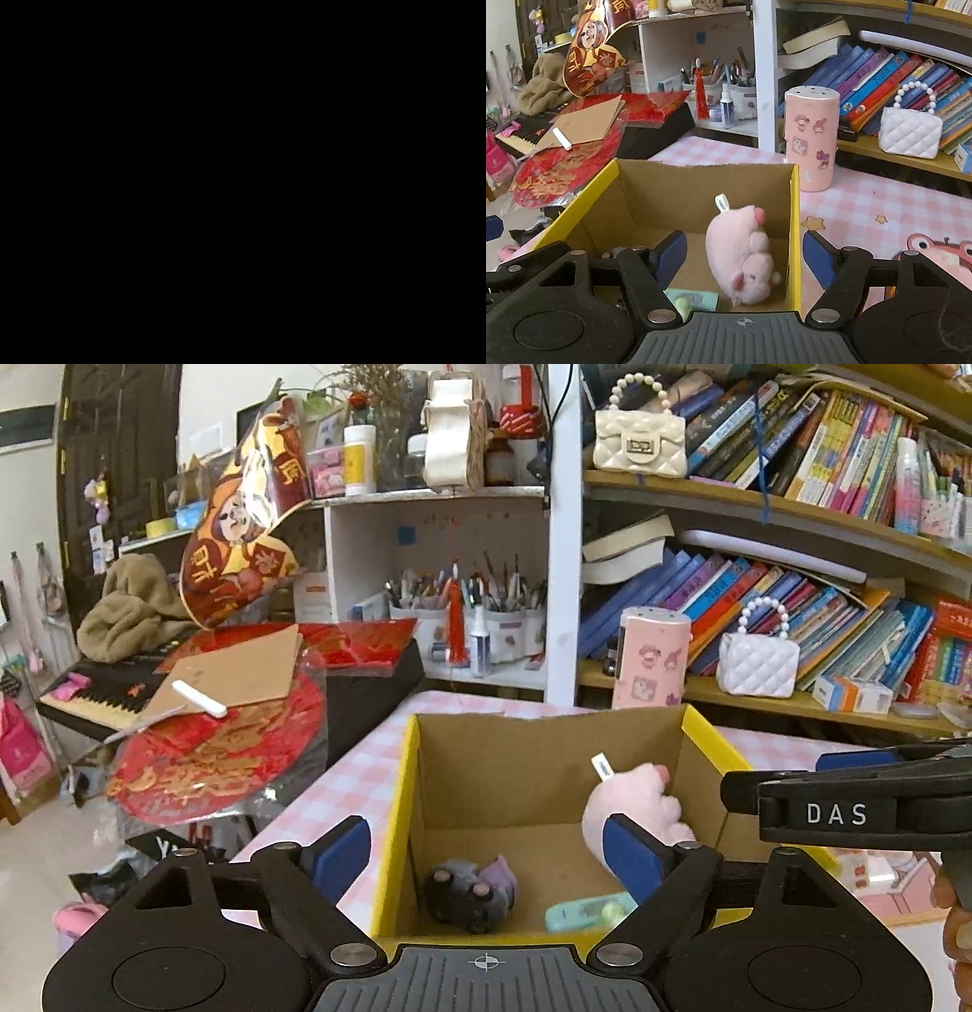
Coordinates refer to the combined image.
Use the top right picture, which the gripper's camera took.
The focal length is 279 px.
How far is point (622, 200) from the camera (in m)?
0.350
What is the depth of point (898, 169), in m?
0.491
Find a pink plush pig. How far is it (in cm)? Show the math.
Pixel: (744, 257)
Edge pixels: (708, 263), (768, 249)
Size in the image = √((768 - 708)² + (263 - 249)²) = 62 px
Physical size ≈ 6.5 cm
Depth = focal length × physical size / size in the image = 279 × 6.5 / 62 = 29.2 cm
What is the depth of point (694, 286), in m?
0.299
